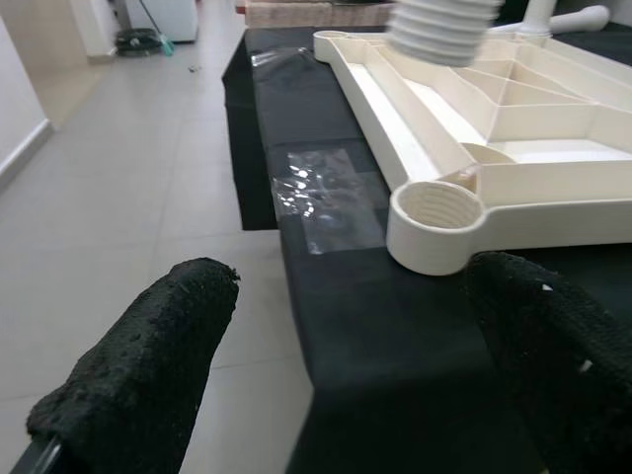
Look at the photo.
Relative to the camera, the empty threaded socket at x=434, y=206 sits at a depth of twenty-six centimetres.
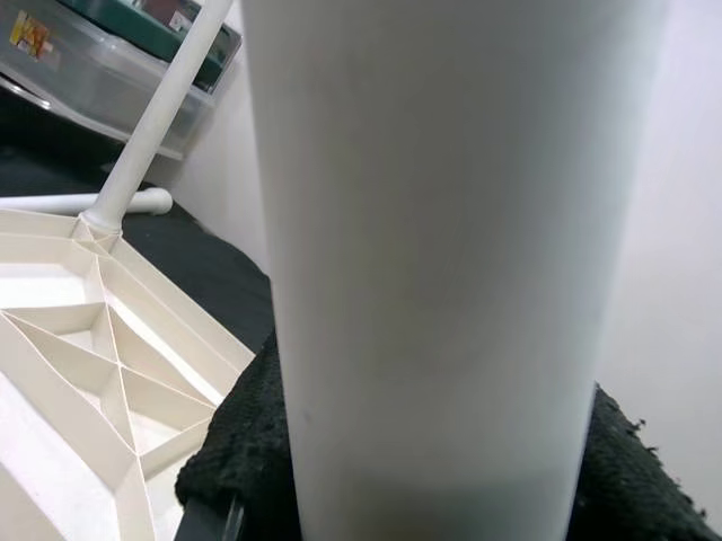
Relative to the camera, pixel x=112, y=35 sits at a depth of sixty-five centimetres.
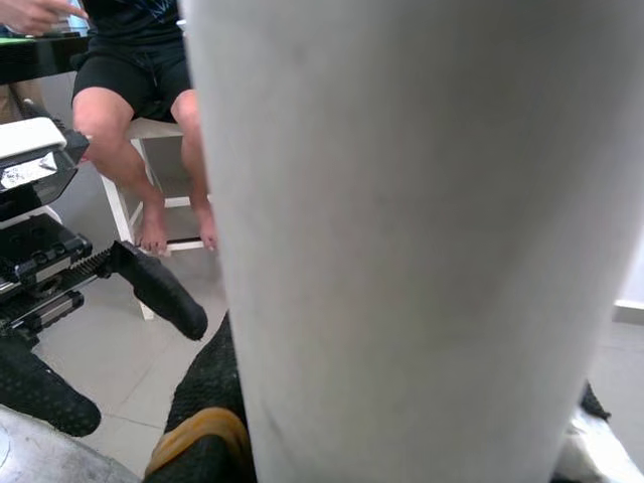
Relative to the camera, the leg at x=423, y=231 sits at a depth of five centimetres.
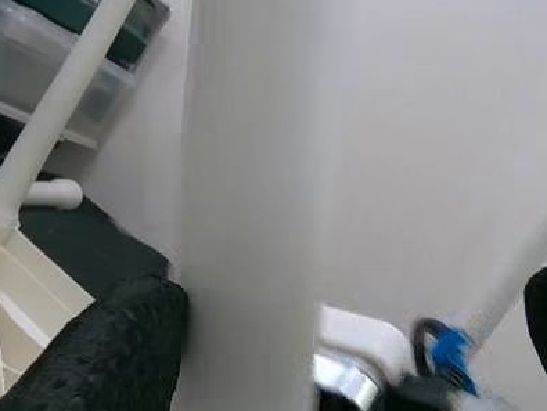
Relative to the camera, pixel x=107, y=402 sits at a depth of seven centimetres.
